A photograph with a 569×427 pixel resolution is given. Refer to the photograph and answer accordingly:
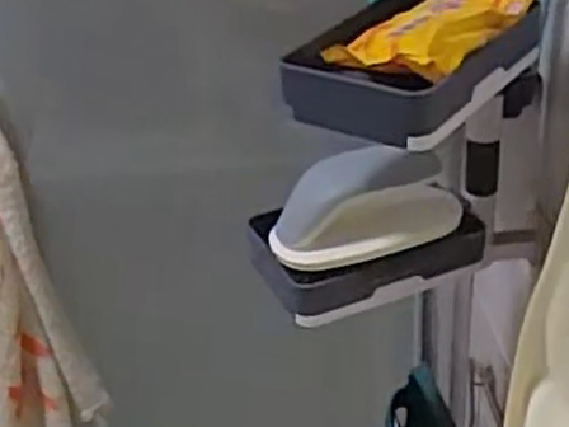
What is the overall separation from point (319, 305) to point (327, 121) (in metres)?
0.127

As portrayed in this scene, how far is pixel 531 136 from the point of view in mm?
600

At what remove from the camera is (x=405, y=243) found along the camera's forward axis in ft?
1.738

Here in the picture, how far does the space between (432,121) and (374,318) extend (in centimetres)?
60.9

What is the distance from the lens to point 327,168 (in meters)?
0.551

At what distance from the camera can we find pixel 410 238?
53.0 cm

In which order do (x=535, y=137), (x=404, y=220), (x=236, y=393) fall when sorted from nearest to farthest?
(x=404, y=220) < (x=535, y=137) < (x=236, y=393)

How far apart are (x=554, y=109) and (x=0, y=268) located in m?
0.444

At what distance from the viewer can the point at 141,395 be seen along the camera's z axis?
1185mm

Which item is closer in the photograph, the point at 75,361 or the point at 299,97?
the point at 299,97

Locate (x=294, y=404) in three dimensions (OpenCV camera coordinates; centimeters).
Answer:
(1.2, 22.9, 113.0)

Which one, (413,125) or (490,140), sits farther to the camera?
(490,140)

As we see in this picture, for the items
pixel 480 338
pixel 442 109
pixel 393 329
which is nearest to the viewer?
pixel 442 109

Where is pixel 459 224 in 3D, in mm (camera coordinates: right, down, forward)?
(100, 6, 542)

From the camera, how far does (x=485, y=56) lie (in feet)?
1.465

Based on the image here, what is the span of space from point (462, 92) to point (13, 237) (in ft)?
1.485

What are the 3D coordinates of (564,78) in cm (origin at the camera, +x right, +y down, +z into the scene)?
(16.4, -7.9, 56.0)

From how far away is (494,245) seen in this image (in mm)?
603

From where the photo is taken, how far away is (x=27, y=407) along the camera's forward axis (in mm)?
809

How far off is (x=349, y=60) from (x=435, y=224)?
115mm

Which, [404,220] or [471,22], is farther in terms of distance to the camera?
[404,220]

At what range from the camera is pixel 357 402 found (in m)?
1.092

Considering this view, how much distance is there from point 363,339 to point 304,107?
0.621 metres
